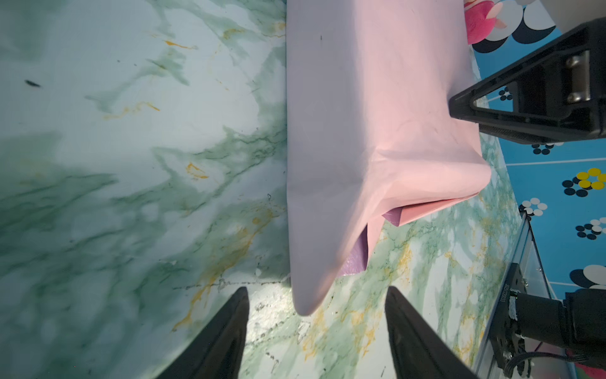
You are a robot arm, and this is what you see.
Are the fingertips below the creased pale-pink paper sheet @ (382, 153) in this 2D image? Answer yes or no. Yes.
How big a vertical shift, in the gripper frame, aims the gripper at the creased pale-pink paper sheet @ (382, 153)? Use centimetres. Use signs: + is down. -5.2
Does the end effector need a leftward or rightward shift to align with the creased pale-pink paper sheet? right
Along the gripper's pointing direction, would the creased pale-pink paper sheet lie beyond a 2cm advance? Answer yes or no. Yes.
